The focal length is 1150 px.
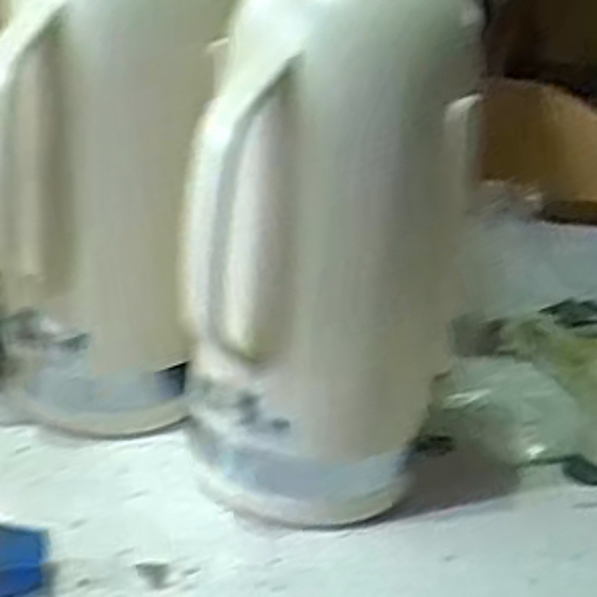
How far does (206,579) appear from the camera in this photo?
0.671m

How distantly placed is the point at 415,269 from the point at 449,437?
0.192 m

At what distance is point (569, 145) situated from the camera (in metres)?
1.720

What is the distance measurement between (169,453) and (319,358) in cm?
14.9

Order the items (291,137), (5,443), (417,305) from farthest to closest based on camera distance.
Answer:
(5,443) > (417,305) > (291,137)

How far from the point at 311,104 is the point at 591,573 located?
33.3 centimetres

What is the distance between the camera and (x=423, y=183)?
2.152 ft

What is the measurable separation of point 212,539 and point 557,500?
24.7 cm

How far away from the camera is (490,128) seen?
1.965 m

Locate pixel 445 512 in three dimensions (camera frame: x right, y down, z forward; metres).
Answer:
(0.099, 0.144, 0.776)

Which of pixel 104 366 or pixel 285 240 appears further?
pixel 104 366

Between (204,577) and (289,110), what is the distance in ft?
0.902

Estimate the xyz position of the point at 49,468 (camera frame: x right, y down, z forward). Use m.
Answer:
(-0.166, 0.113, 0.758)

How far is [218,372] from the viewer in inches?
28.63

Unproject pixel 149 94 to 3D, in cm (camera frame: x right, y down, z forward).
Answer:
(-9.4, -12.8, 72.3)

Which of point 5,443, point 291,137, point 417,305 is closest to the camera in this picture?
point 291,137

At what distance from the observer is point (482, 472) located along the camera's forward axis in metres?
0.826

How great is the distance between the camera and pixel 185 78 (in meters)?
0.724

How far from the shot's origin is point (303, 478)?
71.3cm

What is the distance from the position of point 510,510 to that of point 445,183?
0.249m

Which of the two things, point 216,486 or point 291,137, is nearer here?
point 291,137

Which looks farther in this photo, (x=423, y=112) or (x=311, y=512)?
(x=311, y=512)

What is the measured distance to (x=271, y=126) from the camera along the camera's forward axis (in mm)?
624
